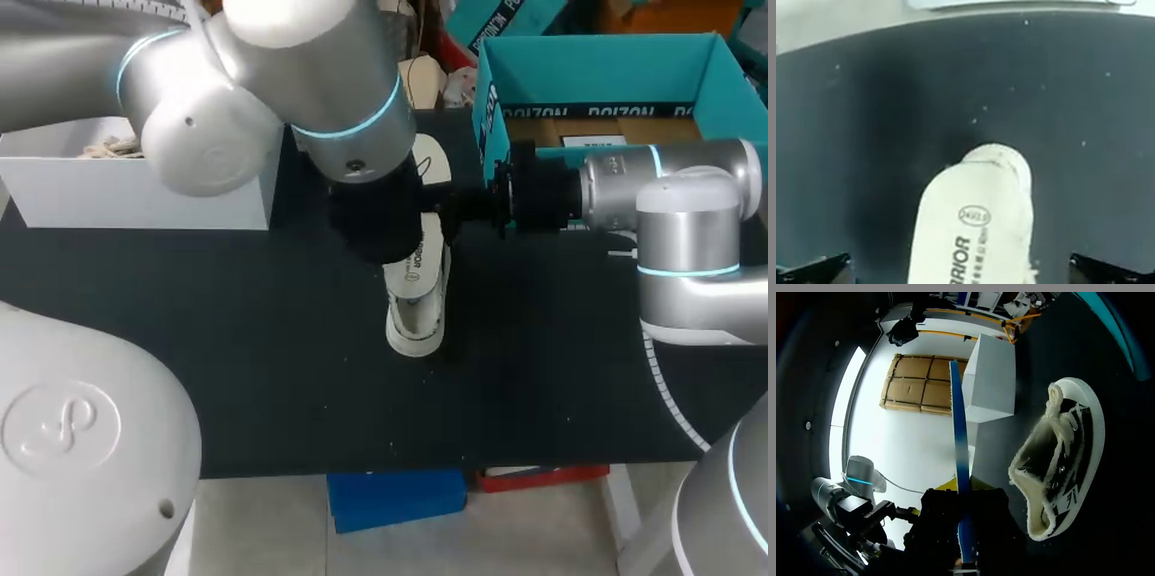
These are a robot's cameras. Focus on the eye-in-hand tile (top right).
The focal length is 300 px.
Looking at this photo, what's the depth of pixel x=981, y=174 in inches? Leave out the unit.
Answer:
6.1
how far is pixel x=1026, y=248 from pixel x=1085, y=50 in real life
Report lengths in inches. Leave out the unit.
Answer:
8.4
For pixel x=1085, y=50 and the insole @ x=966, y=234, whose distance to the camera is larger?
Answer:
pixel x=1085, y=50
Along the viewing direction, how far away is pixel x=779, y=29 in inches? Leave out the unit.
Answer:
46.2
